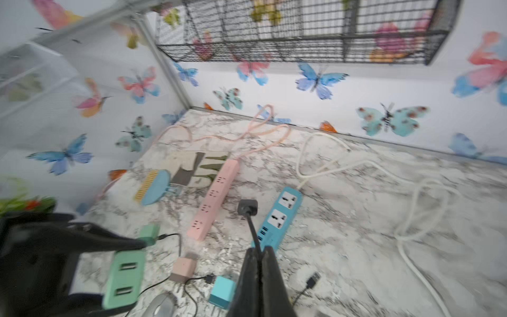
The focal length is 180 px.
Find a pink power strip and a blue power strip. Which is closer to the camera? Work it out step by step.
Pink power strip: at (215, 195), depth ≈ 48.1 cm
Blue power strip: at (272, 231), depth ≈ 38.6 cm
Comparison: 38.6 < 48.1
Closer to the camera: blue power strip
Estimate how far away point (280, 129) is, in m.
0.621
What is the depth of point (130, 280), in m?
0.152
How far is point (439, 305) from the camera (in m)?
0.285
